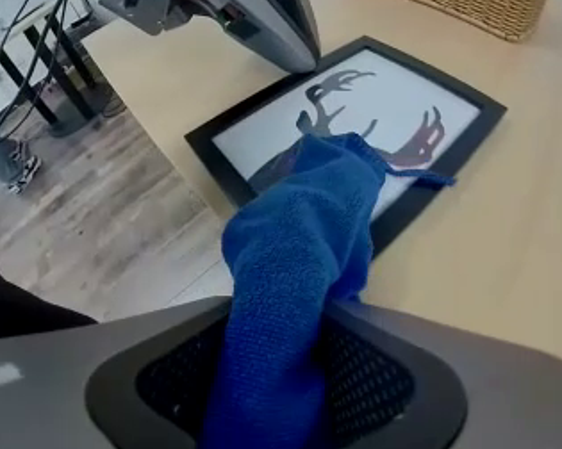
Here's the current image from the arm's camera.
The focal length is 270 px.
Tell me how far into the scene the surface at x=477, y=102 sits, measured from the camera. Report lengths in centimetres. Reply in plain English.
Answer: In this image, the depth of the surface at x=477, y=102 is roughly 17.0 centimetres.
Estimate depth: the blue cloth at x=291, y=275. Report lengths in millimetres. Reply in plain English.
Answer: The blue cloth at x=291, y=275 sits 99 millimetres from the camera.
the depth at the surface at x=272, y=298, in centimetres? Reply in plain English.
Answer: From the lens, the surface at x=272, y=298 is about 9.3 centimetres away.
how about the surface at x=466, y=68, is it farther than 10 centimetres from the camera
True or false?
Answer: True
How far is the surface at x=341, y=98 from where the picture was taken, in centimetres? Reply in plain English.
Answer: The z-distance from the camera to the surface at x=341, y=98 is 19.3 centimetres.
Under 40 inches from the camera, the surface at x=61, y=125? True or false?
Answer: False
